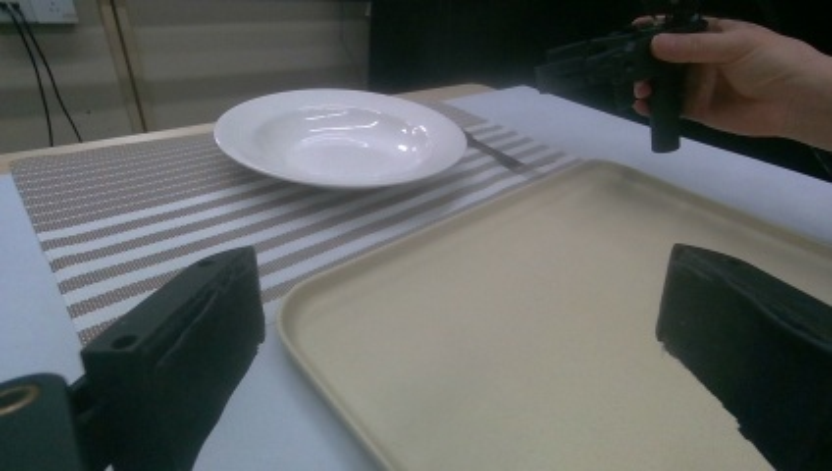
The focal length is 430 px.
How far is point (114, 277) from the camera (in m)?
0.243
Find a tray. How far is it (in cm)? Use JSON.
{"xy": [471, 342], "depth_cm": 22.7}
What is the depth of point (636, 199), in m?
0.390
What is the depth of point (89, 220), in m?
0.284
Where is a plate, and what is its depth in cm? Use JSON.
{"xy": [330, 138], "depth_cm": 41.9}
